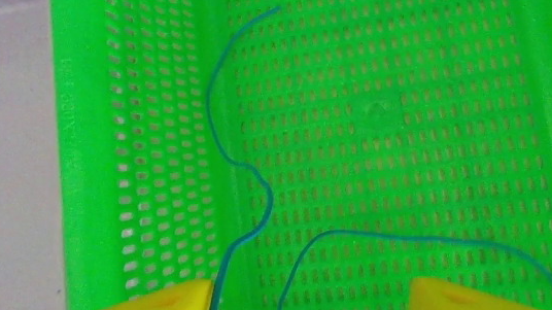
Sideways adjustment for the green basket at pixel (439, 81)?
About 2.9 in to the right.
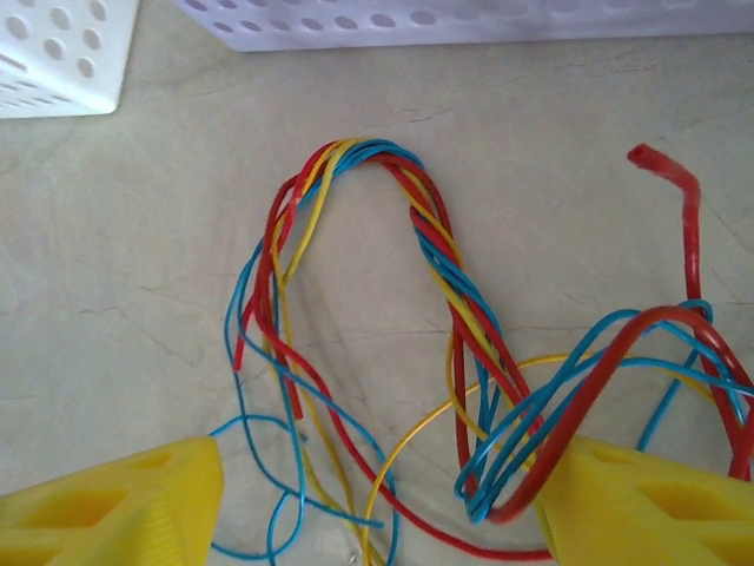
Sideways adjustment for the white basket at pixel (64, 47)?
About 5.8 in to the left.
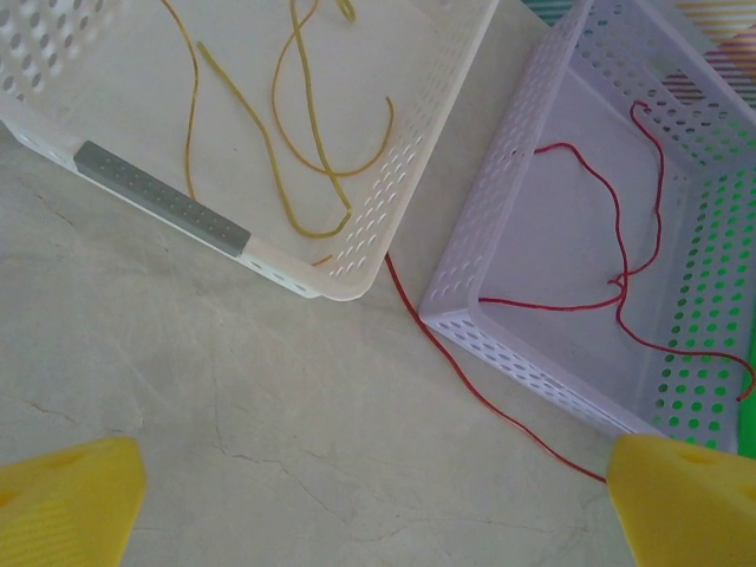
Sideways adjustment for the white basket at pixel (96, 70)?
About 6.5 in to the left.
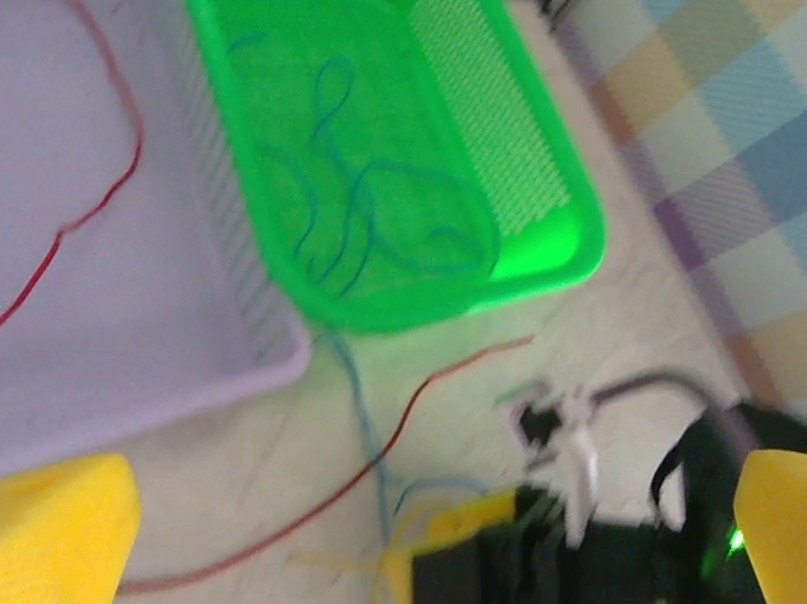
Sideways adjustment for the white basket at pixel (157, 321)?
About 6.5 in to the left.
